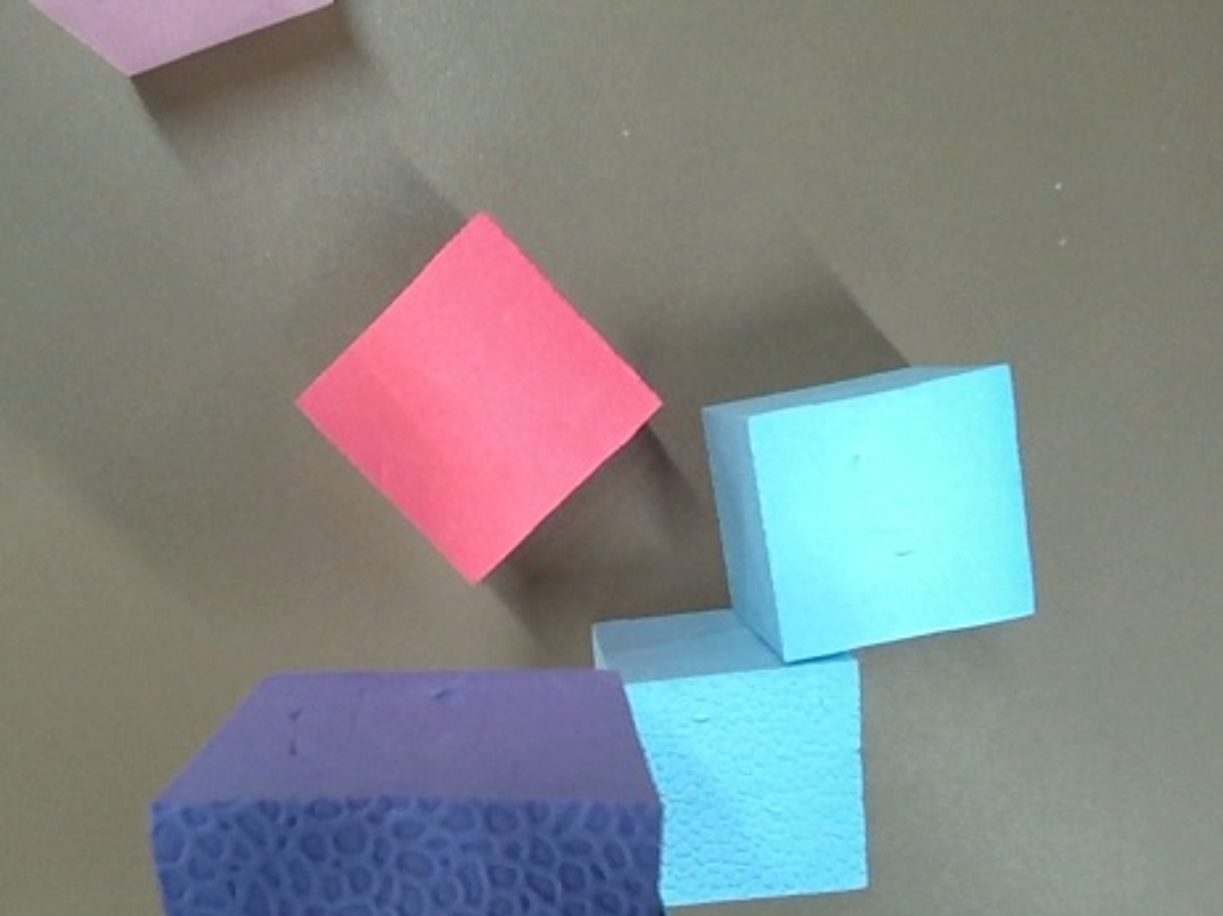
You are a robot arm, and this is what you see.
[request] After turning the image a quarter turn clockwise, would the purple block at pixel (408, 864) sit above or below the light blue block at pixel (872, 514)?
[reply] Above.
[request] If the pink block at pixel (477, 401) and the light blue block at pixel (872, 514) were swept rightward together in the camera's view, which of the light blue block at pixel (872, 514) or the pink block at pixel (477, 401) would be at the back, liable to be bumped from behind?
[reply] The pink block.
[request] Suppose one were moved onto the camera's line of sight to the other, both keeping their distances. Which of the pink block at pixel (477, 401) or the purple block at pixel (408, 864) would do the blocking?
[reply] The purple block.
[request] Would the light blue block at pixel (872, 514) lead if the purple block at pixel (408, 864) and the light blue block at pixel (872, 514) got reeled in toward the camera together?
[reply] No.
